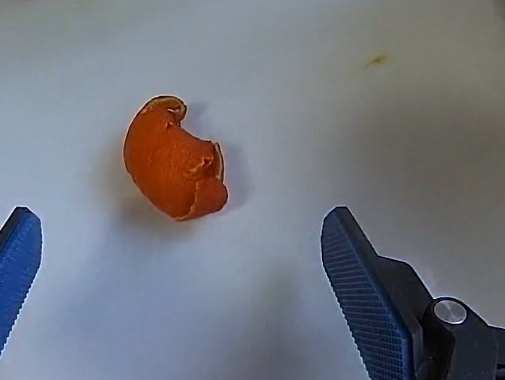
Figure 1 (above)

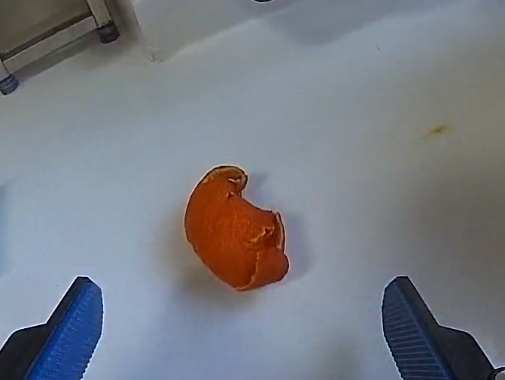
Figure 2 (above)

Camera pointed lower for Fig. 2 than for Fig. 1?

no

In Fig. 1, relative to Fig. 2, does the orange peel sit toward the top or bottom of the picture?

top

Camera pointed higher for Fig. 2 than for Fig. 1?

yes

